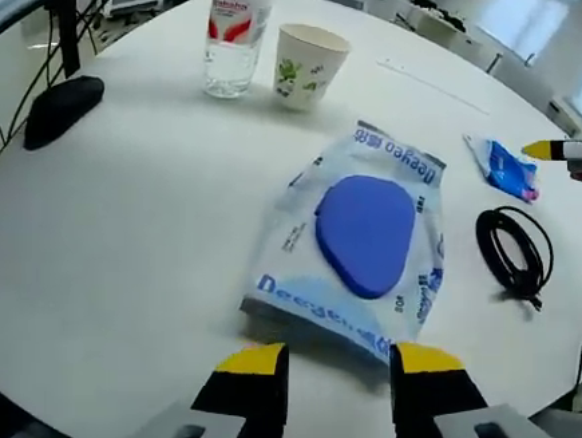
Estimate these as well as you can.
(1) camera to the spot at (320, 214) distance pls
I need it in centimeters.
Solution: 19.2 centimeters
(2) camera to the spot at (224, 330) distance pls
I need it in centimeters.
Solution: 14.5 centimeters
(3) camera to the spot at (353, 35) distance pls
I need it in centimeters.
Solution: 54.2 centimeters
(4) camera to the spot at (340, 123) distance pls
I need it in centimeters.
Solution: 28.8 centimeters
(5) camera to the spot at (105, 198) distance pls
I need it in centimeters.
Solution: 17.3 centimeters
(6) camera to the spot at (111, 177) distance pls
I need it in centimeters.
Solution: 18.4 centimeters
